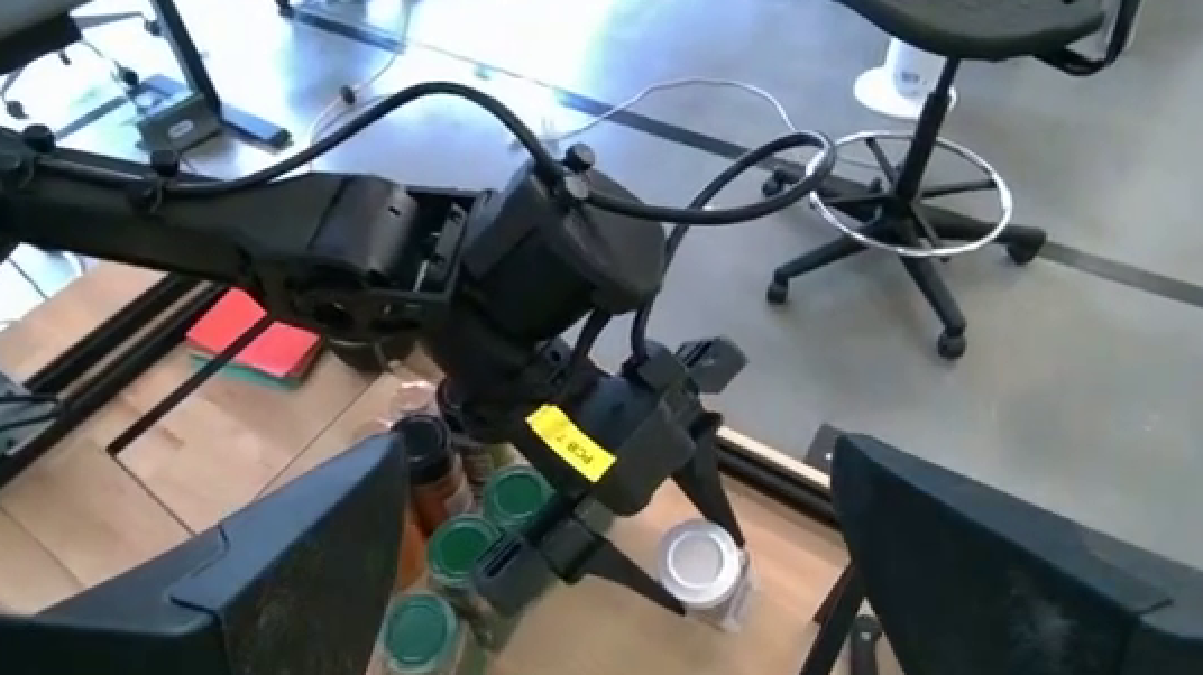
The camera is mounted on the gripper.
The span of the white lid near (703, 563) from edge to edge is 1.8 inches.
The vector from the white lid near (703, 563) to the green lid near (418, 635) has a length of 6.2 inches.
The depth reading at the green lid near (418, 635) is 15.3 inches.
